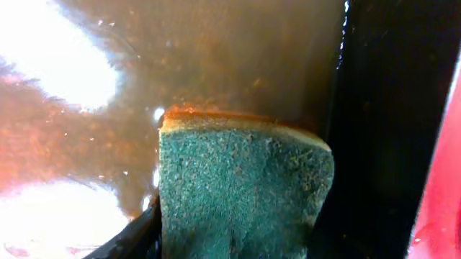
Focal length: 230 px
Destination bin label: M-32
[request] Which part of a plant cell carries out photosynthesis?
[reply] The chloroplast
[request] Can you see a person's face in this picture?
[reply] No, there is no face in view.
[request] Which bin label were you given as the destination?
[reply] M-32
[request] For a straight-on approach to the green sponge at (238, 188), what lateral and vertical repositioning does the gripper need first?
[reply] right: 0.3 centimeters; up: 2.4 centimeters
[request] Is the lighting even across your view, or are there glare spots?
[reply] There are bright glare spots on the left side.
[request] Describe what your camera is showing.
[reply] A dark green, rough-textured piece with an orange edge, like a scouring sponge, is held against a shiny brown surface, with a black strip and some bright pink or red to the right.
